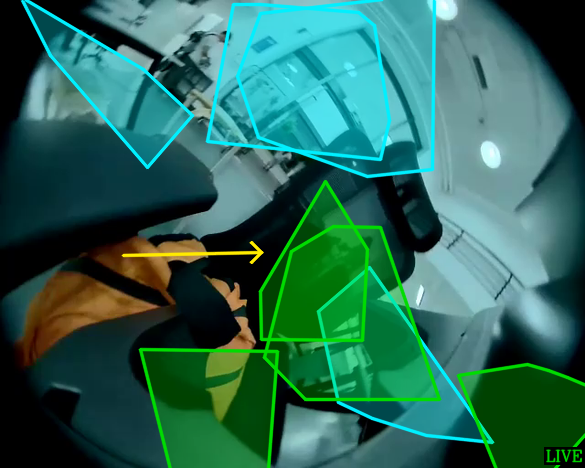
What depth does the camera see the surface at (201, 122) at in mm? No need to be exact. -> 1878 mm
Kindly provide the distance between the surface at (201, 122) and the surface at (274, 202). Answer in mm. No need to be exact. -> 3026 mm
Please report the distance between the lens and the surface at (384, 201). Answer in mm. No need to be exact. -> 366 mm
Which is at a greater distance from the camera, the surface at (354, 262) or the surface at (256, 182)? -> The surface at (256, 182)
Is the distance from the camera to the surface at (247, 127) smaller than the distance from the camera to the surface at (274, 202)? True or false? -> False
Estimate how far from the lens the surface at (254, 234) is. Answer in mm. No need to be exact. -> 320 mm
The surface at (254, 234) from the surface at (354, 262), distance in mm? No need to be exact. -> 286 mm
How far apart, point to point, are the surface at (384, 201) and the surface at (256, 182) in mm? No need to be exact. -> 2950 mm
